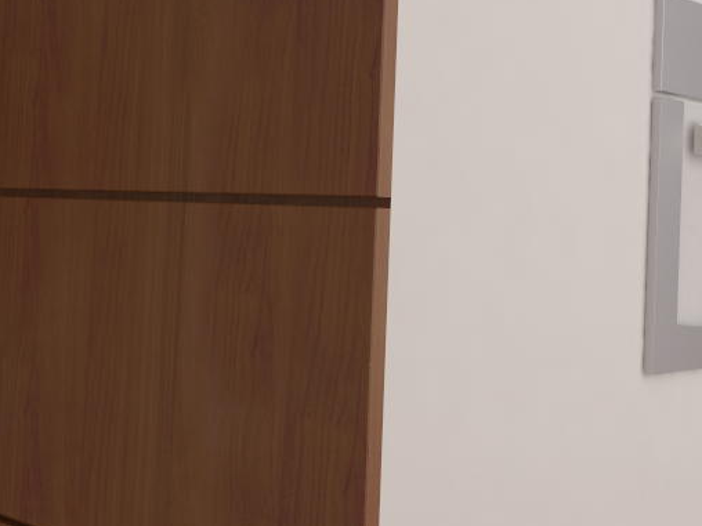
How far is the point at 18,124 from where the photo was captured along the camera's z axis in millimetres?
1464

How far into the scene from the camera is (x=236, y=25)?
122cm

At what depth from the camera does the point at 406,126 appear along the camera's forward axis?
1136 mm

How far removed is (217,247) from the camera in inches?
48.8

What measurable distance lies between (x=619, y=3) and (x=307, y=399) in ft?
2.00

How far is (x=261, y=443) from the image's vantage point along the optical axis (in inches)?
47.2

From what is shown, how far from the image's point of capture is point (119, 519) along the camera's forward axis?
1.34 m

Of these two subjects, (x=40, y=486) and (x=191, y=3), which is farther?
(x=40, y=486)

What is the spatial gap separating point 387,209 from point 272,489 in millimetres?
296

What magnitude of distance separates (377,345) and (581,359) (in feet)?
1.18

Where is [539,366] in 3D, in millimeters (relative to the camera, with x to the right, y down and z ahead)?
(197, 108, 1332)

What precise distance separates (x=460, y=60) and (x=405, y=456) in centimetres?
38

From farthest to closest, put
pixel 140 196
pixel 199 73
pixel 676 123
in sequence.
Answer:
pixel 676 123, pixel 140 196, pixel 199 73

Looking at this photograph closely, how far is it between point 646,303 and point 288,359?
524 millimetres

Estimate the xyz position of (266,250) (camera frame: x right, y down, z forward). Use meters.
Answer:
(-0.08, -0.01, 1.20)

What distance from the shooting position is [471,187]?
1.22 metres

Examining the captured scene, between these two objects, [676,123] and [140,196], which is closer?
[140,196]

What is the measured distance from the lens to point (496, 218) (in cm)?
126

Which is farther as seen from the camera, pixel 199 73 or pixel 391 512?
pixel 199 73

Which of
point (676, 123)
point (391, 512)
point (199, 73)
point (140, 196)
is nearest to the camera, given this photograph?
point (391, 512)

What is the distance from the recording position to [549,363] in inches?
53.0

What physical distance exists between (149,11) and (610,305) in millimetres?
618

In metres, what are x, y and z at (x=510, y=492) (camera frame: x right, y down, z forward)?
(0.16, 0.23, 1.30)
